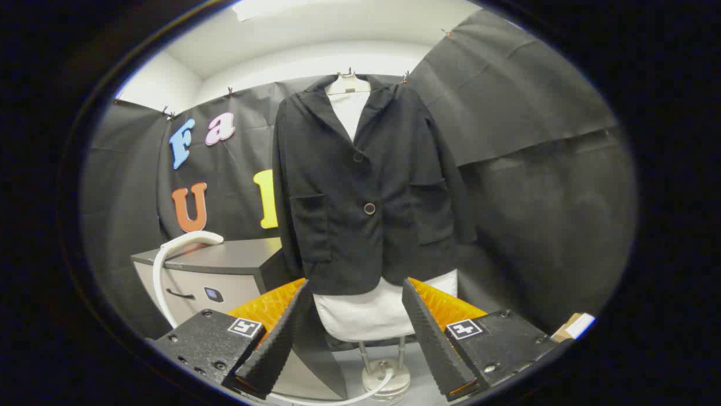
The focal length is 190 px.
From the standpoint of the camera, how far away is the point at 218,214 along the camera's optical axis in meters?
0.76

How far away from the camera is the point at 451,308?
8.7 cm

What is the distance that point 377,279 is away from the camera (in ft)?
1.08

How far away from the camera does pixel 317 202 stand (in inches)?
14.08

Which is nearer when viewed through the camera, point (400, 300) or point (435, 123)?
point (400, 300)

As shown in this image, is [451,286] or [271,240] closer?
[451,286]

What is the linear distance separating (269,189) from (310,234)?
0.57 m

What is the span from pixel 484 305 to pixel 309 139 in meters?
0.94

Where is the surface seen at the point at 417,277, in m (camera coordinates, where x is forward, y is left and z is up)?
(0.340, -0.114, -0.172)

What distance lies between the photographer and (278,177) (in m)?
0.40

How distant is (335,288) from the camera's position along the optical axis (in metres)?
0.33

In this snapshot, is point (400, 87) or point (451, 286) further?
point (400, 87)

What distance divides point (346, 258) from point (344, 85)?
1.683 feet

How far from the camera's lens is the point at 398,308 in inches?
12.90

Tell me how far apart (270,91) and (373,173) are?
98.0cm

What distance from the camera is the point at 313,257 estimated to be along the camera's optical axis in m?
0.34

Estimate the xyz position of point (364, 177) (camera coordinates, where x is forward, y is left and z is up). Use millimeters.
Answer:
(368, -8, 57)
